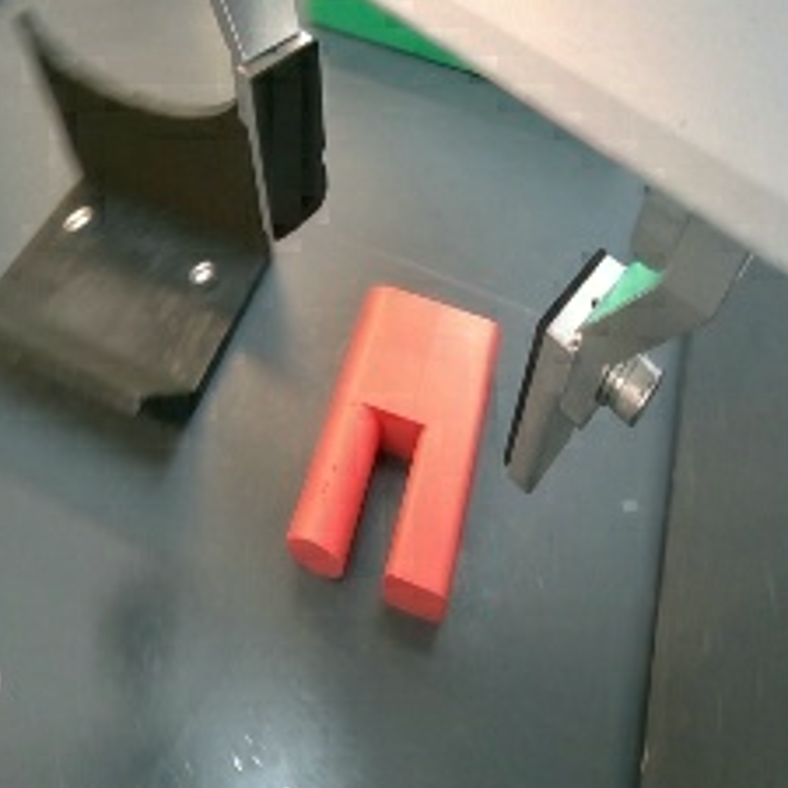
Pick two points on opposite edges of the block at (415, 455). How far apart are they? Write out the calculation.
Physical size ≈ 5.9 cm
Opposite edges: (326, 426), (469, 473)
Apparent size = √((469 − 326)² + (473 − 426)²) = 151 px
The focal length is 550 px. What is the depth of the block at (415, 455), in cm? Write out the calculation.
Distance = focal length × physical size ÷ apparent size = 550 × 5.9 ÷ 151 = 21.5 cm
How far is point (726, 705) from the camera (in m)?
0.174
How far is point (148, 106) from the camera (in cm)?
25.1
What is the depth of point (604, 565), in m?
0.222
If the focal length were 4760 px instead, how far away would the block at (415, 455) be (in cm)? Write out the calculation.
Distance = focal length × physical size ÷ apparent size = 4760 × 5.9 ÷ 151 = 186.0 cm
